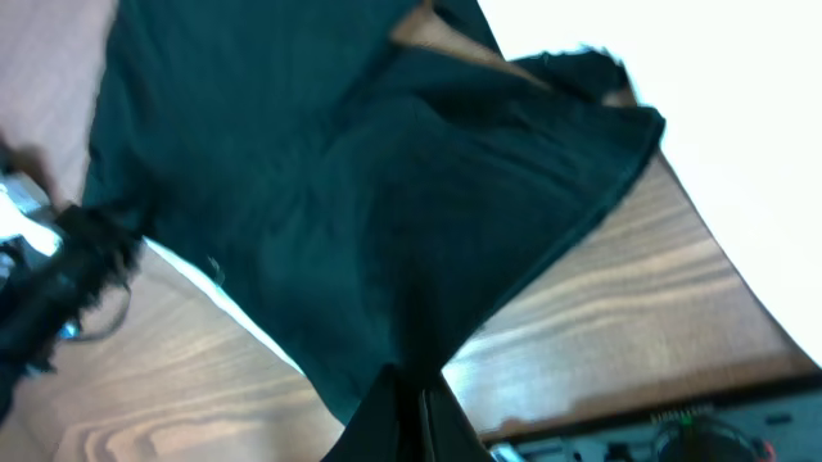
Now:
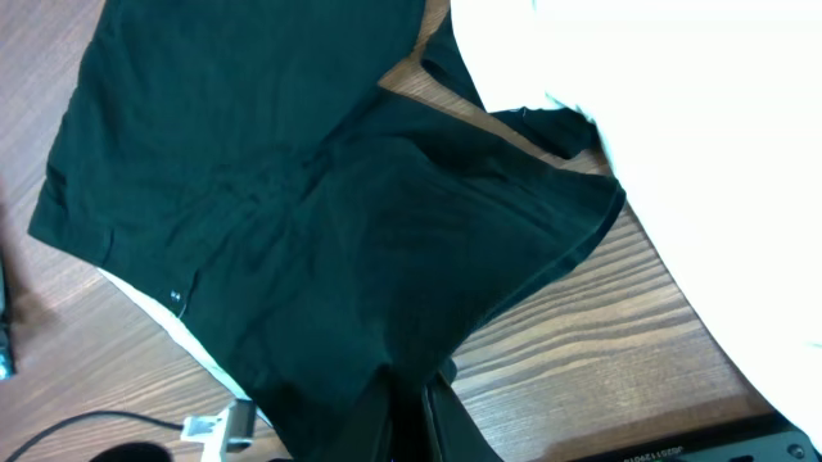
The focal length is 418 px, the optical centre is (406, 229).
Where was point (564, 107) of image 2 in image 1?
[589, 50]
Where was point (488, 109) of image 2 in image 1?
[506, 57]
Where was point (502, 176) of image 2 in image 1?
[524, 129]
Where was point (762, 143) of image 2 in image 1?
out of view
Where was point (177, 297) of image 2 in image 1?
[212, 261]
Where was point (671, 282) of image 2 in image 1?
[708, 237]
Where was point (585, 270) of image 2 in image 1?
[613, 226]
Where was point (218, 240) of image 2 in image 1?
[246, 205]
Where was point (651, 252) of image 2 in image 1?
[687, 204]
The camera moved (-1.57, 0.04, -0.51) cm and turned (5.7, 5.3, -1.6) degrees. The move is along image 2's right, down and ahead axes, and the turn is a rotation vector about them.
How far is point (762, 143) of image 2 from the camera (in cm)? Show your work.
Same point in image 1: out of view, so can't triangulate
Depth ≈ 28.5 cm
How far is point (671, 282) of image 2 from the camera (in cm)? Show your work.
Same point in image 1: (708, 237)
Lens distortion: small
Without the rotation = (708, 237) rotated by (-5.7, -5.3, 1.6) degrees = (654, 285)
Parallax in x = 654 - 671 = -17 px
Pixels from centre = 654 - 406 = 248 px
Depth = (focal length · move right - pixels from centre · move ahead) / parallax = (418 · (-1.57) - 248 · (-0.51)) / (-17) = (-656.26 - (-126.48)) / (-17) = -529.78 / (-17) = 31.2 cm
